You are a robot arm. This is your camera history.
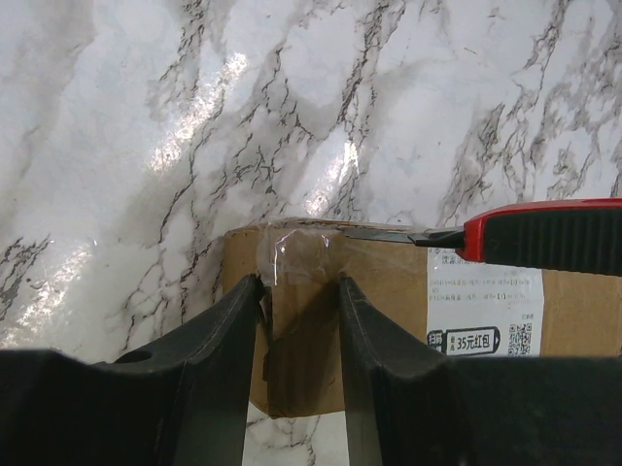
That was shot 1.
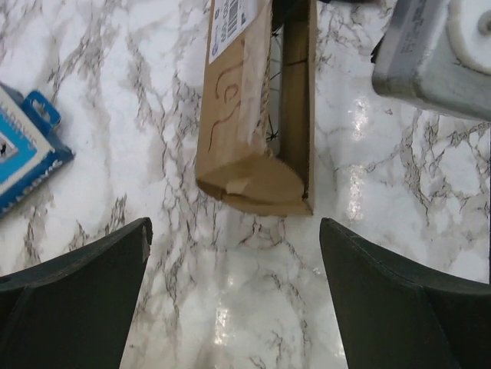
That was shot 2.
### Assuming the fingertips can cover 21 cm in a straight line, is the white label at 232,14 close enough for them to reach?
yep

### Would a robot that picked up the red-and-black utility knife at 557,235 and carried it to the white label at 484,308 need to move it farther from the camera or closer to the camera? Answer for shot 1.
farther

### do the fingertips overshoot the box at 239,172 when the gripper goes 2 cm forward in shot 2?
nope

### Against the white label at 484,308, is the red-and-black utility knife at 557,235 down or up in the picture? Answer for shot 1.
up

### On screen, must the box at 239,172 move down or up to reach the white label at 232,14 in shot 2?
up

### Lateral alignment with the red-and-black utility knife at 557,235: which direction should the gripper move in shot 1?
right

